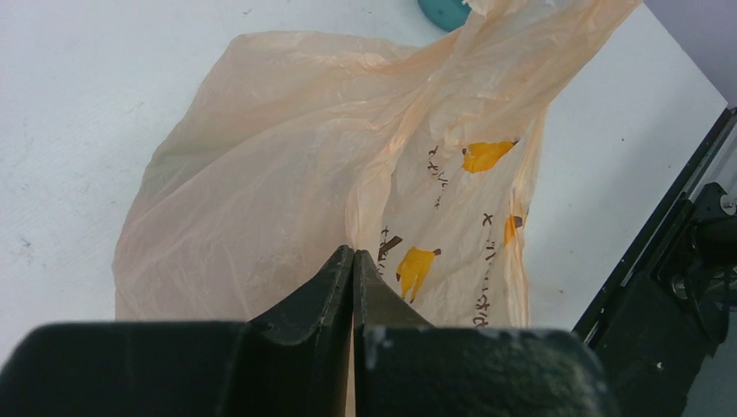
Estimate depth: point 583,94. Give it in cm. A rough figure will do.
50 centimeters
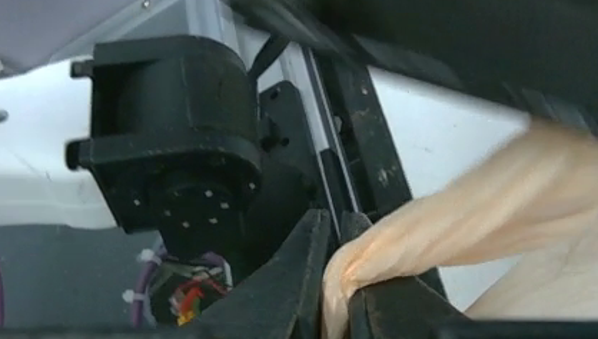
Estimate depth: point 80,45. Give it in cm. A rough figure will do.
59 centimeters
